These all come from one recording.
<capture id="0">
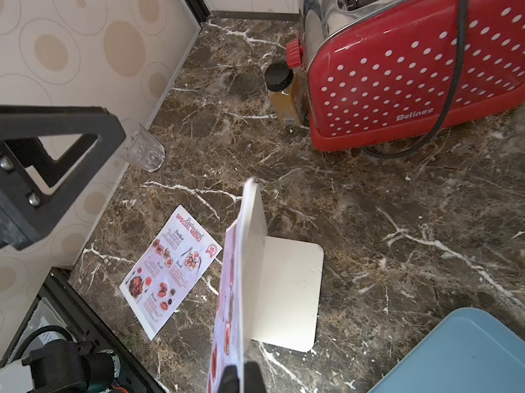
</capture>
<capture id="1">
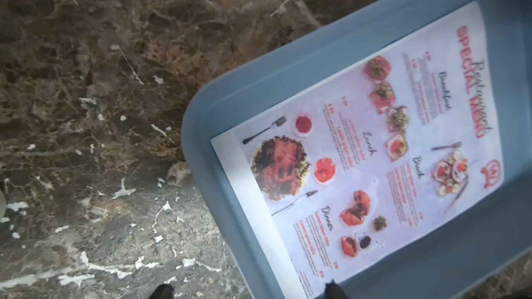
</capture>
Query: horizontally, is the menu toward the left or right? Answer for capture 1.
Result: right
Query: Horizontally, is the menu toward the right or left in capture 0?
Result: left
